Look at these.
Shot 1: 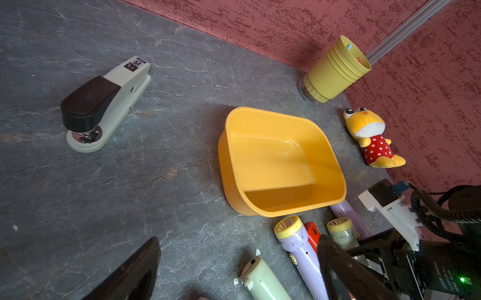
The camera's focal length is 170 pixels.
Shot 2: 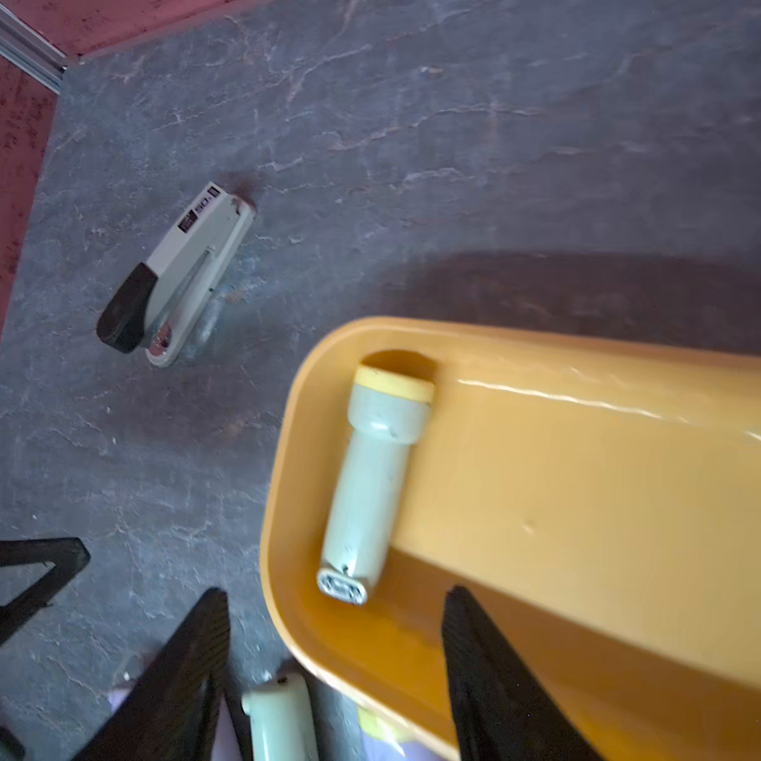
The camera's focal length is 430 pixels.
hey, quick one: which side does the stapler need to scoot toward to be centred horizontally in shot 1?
Right
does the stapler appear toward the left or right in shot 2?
Left
